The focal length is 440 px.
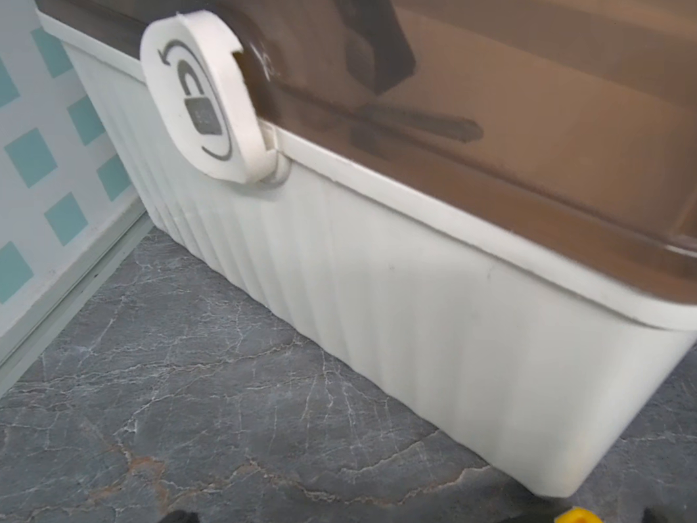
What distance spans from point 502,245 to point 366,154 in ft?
0.16

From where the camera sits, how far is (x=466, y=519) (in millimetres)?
185

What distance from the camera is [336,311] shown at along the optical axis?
22.3 cm

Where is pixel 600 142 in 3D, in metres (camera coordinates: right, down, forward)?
(0.056, -0.025, 0.091)

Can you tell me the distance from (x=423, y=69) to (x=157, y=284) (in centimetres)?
25.7

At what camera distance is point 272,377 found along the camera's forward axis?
24.5 cm

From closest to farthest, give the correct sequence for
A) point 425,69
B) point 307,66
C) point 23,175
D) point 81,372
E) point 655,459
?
point 425,69
point 307,66
point 655,459
point 81,372
point 23,175

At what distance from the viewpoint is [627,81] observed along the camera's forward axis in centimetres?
8.3

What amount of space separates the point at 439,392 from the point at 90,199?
303mm

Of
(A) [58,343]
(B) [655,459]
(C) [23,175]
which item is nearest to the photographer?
(B) [655,459]

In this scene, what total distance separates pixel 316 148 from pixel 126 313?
21.6 centimetres

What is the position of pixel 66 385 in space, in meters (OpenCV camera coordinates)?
(-0.153, 0.066, 0.272)

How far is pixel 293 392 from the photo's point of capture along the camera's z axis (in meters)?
0.24

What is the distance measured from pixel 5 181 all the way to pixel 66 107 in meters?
0.06

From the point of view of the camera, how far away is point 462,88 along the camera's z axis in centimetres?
10.6

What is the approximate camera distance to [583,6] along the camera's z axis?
0.08m

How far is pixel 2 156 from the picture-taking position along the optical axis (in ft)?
1.02

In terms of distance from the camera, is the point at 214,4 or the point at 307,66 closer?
the point at 307,66

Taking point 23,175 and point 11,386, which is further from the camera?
point 23,175

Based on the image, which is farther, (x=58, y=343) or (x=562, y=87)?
(x=58, y=343)

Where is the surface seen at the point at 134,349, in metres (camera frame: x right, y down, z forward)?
(-0.120, 0.049, 0.275)

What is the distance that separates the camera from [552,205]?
103 millimetres

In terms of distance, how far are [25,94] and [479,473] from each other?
0.34m
